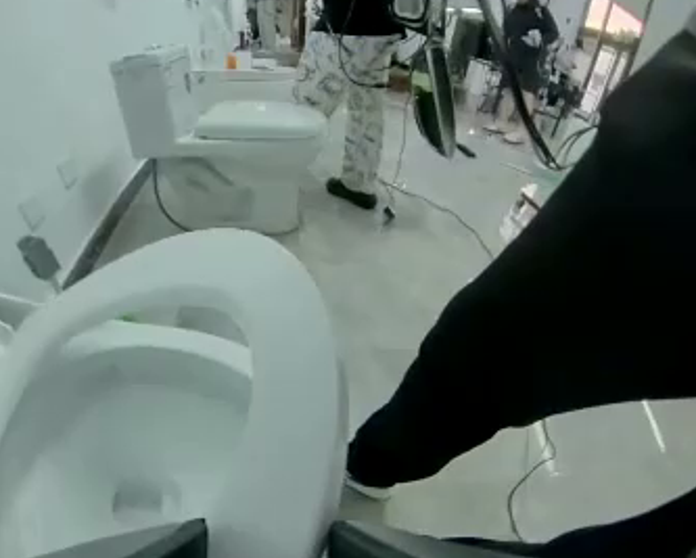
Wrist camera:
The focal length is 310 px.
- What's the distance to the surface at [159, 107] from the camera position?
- about 85.0cm
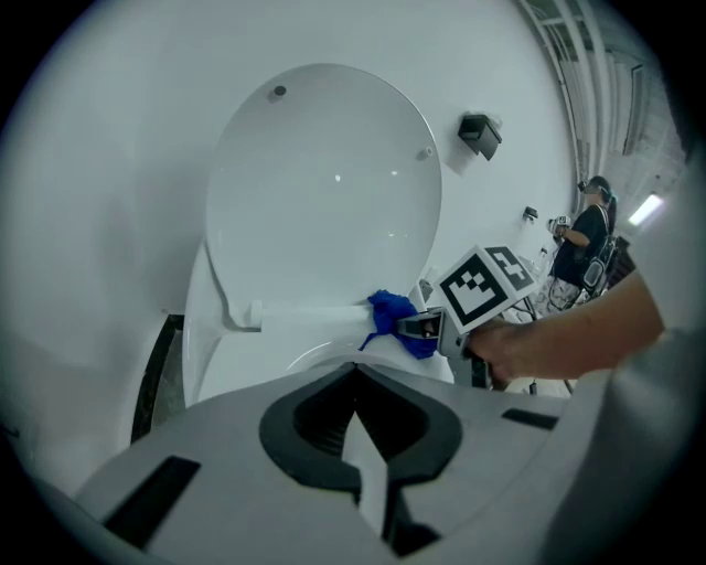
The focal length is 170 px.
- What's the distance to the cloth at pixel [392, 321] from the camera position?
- about 27.5cm
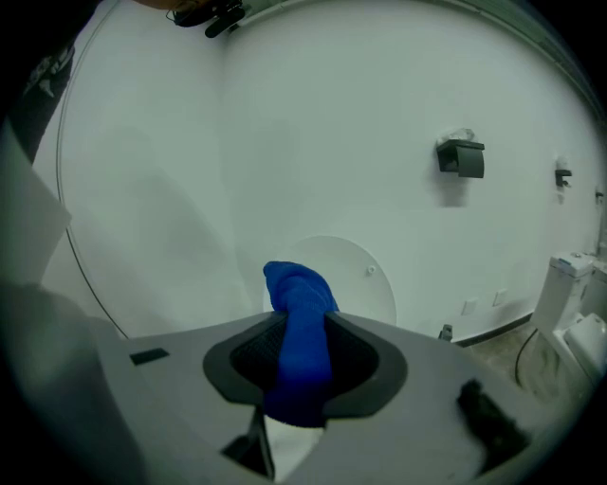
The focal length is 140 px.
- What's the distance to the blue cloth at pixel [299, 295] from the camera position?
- about 10.6cm
